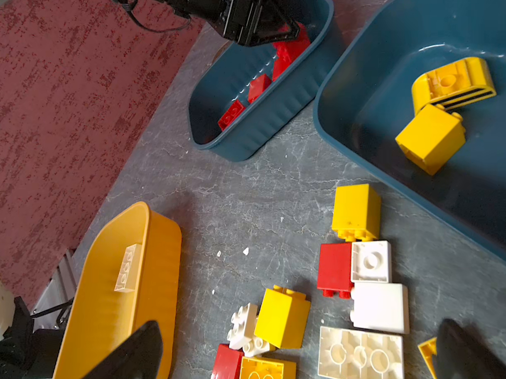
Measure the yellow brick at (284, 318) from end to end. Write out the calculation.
Real size ≈ 4.3 cm
Edge pixels: (259, 312), (306, 324)
Size in the image = √((306 − 259)² + (324 − 312)²) = 49 px
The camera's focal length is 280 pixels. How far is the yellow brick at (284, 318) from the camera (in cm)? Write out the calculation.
Depth = focal length × real size ÷ size in the image = 280 × 4.3 ÷ 49 = 24.6 cm
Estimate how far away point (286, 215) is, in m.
0.323
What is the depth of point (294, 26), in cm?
36.0
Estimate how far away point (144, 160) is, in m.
0.623
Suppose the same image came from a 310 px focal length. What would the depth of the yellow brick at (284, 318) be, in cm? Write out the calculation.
Depth = focal length × real size ÷ size in the image = 310 × 4.3 ÷ 49 = 27.2 cm
